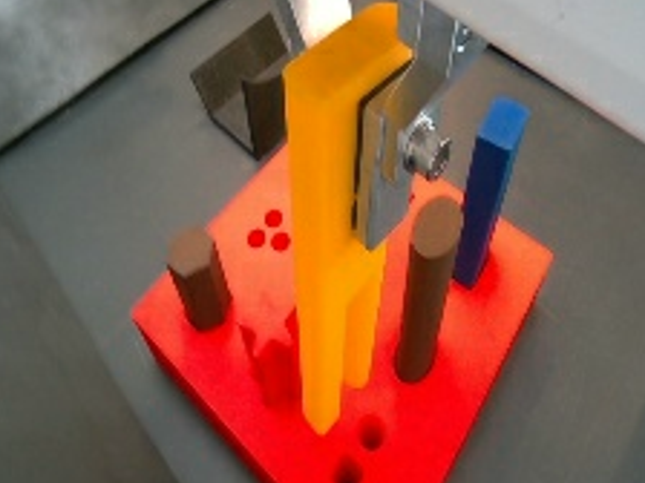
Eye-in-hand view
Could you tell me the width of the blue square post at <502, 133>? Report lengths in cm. 2.0
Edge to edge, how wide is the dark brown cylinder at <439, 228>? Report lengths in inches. 0.8
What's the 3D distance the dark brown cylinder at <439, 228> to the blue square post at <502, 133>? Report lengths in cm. 6.9
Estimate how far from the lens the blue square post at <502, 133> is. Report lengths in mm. 256
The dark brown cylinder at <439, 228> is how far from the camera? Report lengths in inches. 8.9
